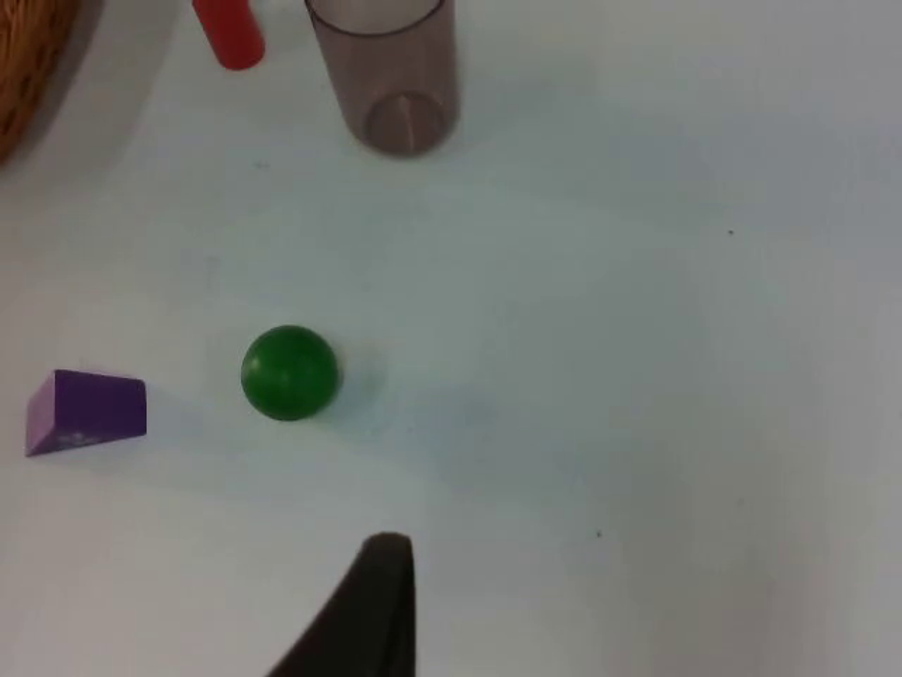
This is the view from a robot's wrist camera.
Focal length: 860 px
**Question:** Width across the green ball at (289,367), please. (in centimetres) A rough figure will do. Digits only.
**Answer:** 4

**Question:** dist the red cylinder at (230,24) to the cup at (389,50)? (in centimetres) A rough figure will do. Digits only.
**Answer:** 14

**Question:** How long would a straight line from the block at (79,409) to the green ball at (289,367) be? (in centimetres) A rough figure will do. Digits only.
**Answer:** 10

**Question:** What's the z-distance of the red cylinder at (230,24) from the camera? (in centimetres) A rough figure will do. Digits only.
**Answer:** 47

